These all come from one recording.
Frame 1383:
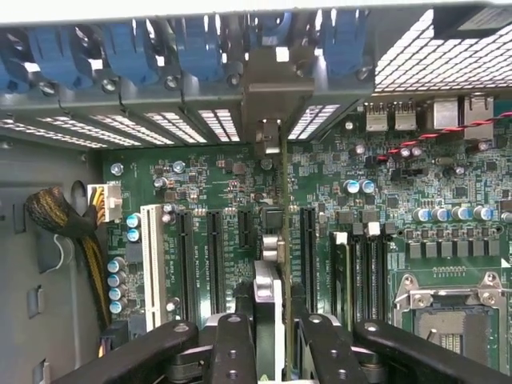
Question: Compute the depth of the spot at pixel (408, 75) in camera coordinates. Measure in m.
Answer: About 0.149 meters.

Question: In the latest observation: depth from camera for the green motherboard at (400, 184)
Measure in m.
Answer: Somewhere near 0.210 meters.

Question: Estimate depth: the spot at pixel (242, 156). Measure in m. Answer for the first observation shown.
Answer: The depth is 0.211 meters.

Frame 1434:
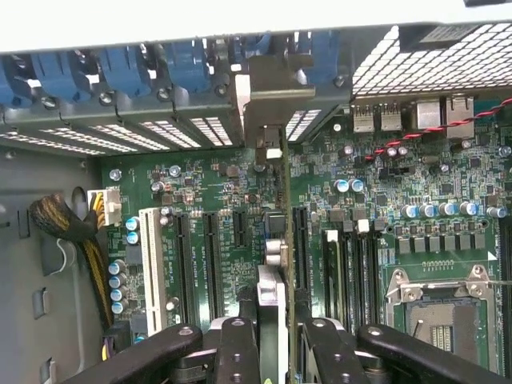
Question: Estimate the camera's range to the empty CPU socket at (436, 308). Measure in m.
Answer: I'd estimate 0.218 meters.

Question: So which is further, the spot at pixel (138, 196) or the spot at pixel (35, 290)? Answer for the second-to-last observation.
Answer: Looks like the spot at pixel (138, 196).

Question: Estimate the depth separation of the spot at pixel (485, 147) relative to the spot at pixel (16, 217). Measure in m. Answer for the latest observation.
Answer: Something like 0.067 meters.

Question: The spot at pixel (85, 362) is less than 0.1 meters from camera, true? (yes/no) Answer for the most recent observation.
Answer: no

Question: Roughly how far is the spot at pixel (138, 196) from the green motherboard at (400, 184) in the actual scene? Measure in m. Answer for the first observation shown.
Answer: Estimated: 0.177 meters.

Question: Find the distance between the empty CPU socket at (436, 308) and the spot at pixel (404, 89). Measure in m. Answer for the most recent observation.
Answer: Straight line: 0.151 meters.

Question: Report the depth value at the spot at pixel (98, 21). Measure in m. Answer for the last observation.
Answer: The camera is 0.069 meters from the spot at pixel (98, 21).

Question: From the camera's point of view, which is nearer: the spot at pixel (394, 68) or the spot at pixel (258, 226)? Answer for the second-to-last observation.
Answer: The spot at pixel (394, 68), it seems.

